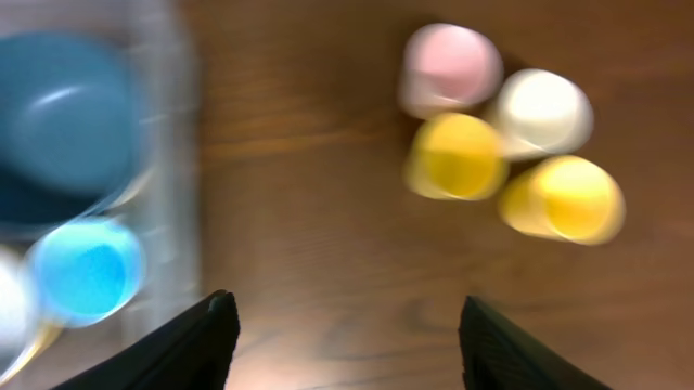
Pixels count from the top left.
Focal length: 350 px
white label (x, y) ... white label not found
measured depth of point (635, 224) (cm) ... 40.1
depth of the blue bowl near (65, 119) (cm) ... 34.8
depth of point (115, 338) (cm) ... 34.9
